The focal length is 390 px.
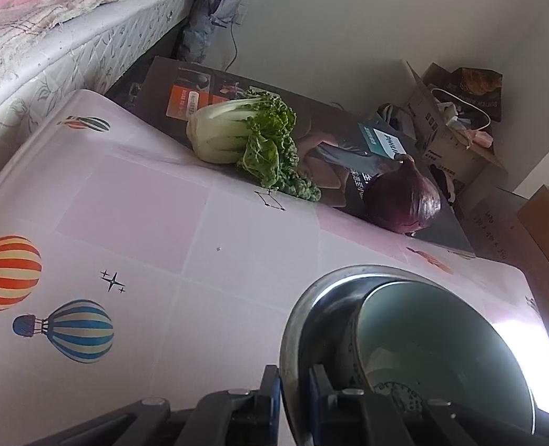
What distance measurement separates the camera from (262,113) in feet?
1.43

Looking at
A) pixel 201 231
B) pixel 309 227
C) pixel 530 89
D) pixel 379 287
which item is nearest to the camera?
pixel 379 287

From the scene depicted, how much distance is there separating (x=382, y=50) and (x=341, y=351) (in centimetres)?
170.2

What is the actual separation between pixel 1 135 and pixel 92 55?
0.950 ft

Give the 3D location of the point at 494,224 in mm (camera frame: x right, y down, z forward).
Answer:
(604, -14, 965)

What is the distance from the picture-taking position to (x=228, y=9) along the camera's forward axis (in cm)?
119.9

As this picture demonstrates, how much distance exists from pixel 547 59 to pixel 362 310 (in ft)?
5.61

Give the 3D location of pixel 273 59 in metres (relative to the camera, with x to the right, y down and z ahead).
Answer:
(-0.012, -0.728, 1.632)

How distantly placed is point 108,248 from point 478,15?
71.11 inches

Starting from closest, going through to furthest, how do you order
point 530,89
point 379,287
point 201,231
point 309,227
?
point 379,287 → point 201,231 → point 309,227 → point 530,89

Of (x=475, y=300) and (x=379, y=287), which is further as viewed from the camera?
(x=475, y=300)

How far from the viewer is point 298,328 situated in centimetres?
15.2

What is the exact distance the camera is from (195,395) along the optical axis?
0.687ft

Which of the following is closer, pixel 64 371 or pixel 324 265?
pixel 64 371

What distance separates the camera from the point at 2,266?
0.705ft

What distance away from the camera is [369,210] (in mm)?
486

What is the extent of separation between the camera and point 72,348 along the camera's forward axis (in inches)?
7.83

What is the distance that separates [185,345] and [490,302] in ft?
1.15

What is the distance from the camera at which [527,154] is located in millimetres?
1272

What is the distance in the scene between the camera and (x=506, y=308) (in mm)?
407

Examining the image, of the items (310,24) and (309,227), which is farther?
(310,24)

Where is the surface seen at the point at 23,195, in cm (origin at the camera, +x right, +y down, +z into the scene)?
(-19.8, -2.9, 26.6)

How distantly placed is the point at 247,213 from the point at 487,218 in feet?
2.94
